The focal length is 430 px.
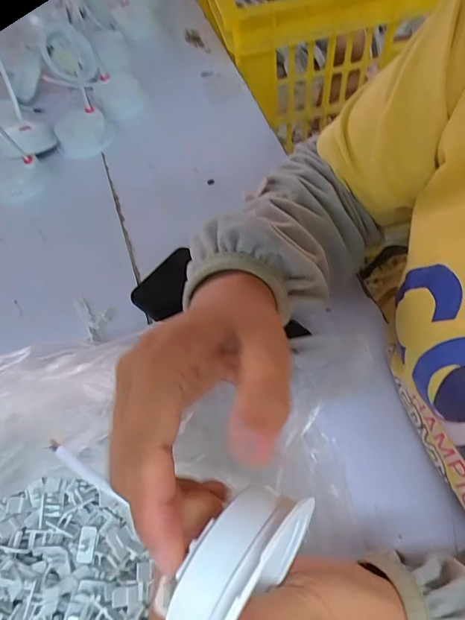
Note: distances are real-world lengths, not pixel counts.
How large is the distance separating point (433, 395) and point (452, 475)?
0.211 feet

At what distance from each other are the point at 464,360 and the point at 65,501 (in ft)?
0.86

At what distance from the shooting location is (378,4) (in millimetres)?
551

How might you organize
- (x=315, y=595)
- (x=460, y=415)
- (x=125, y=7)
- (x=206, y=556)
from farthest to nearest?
(x=125, y=7) > (x=460, y=415) > (x=315, y=595) > (x=206, y=556)

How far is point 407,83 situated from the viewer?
0.25m

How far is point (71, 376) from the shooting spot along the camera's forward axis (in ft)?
0.95

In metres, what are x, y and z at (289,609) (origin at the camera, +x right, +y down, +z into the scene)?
(0.022, 0.116, 0.165)

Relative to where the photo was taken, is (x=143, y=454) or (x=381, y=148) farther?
(x=381, y=148)

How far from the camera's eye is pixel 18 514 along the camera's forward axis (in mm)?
283

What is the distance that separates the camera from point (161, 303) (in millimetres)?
412

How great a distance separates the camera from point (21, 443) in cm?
28.4

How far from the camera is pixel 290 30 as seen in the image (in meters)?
0.54

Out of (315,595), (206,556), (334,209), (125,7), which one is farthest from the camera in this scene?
(125,7)

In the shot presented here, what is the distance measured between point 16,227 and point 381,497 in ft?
1.49

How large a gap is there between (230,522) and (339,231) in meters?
0.22

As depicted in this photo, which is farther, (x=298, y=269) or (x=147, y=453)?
(x=298, y=269)

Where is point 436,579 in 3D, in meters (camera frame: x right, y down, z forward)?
(0.098, 0.129, 0.205)

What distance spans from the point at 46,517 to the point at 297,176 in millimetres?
289

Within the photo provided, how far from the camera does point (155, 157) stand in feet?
1.61

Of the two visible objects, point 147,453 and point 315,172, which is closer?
point 147,453

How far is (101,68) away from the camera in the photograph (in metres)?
0.57

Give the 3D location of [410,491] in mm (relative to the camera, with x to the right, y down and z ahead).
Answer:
(131, 134, 315)

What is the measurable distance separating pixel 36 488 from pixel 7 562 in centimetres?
4.5
